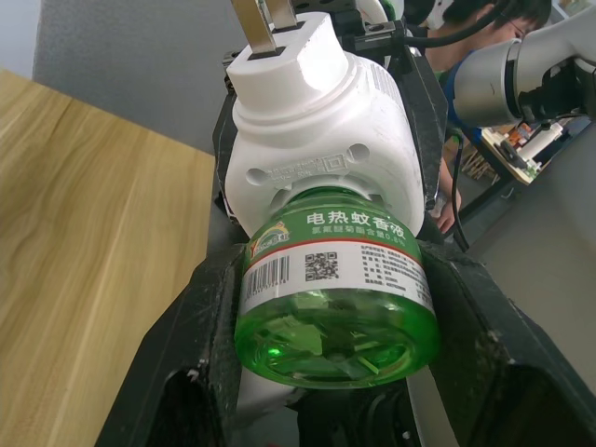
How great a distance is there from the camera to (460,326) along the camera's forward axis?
0.066m

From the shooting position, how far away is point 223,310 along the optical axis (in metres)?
0.067

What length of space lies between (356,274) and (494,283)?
0.026 metres

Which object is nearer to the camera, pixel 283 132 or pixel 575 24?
pixel 283 132

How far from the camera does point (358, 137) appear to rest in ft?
0.281

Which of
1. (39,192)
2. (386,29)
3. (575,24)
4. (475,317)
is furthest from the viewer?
(39,192)

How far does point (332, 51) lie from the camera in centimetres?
8.7

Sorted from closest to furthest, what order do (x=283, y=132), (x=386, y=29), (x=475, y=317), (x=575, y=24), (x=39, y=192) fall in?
(x=475, y=317)
(x=283, y=132)
(x=386, y=29)
(x=575, y=24)
(x=39, y=192)

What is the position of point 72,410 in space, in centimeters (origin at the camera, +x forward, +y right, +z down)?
(27.3, -17.1, 14.2)

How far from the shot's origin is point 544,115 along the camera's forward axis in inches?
10.27

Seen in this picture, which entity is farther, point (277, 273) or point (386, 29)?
point (386, 29)

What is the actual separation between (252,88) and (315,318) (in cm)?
5.3

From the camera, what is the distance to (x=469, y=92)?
29.6 centimetres

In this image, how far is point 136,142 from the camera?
49.1 centimetres

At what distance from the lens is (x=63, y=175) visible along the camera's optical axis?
39.7cm

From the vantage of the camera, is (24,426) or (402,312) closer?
(402,312)

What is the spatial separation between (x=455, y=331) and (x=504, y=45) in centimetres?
30.0

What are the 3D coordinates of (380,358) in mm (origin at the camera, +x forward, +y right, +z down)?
(75, 17, 28)

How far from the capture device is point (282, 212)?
0.075m

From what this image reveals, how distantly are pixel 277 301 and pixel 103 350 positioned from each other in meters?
0.307

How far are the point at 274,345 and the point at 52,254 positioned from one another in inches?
13.70

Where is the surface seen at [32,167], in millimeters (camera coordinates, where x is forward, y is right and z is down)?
(382, -282, -60)
